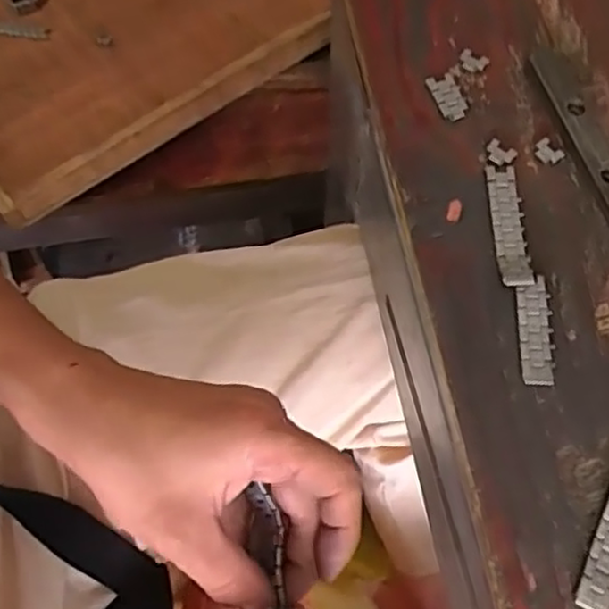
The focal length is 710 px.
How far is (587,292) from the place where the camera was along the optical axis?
29.0 cm

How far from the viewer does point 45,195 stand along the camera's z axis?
0.530 m

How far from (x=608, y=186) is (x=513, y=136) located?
0.046 metres

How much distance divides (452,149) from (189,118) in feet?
0.961

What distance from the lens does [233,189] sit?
1.925 feet

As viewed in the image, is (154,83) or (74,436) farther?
(154,83)

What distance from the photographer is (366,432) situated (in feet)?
1.613

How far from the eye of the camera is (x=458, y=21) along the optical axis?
1.111 ft

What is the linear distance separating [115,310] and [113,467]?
0.226 meters

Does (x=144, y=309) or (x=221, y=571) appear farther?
(x=144, y=309)

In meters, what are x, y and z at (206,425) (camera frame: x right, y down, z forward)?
(-0.035, 0.043, 0.251)

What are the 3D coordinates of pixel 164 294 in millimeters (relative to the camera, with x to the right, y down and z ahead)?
(-91, -7, 460)

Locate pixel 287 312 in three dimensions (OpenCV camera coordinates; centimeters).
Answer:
(-1.0, 0.5, 43.1)

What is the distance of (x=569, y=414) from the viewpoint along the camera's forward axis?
0.271m

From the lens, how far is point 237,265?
0.461m

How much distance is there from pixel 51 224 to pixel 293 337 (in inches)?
10.65

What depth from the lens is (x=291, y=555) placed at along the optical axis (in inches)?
10.90

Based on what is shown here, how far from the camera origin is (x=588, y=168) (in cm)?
30.8

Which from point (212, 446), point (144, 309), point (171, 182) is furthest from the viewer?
point (171, 182)

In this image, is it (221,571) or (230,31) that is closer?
(221,571)

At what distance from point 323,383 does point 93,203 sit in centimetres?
26.2

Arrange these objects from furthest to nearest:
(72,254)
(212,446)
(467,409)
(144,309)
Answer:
(72,254) → (144,309) → (467,409) → (212,446)

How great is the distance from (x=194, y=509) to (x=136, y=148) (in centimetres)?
36.0
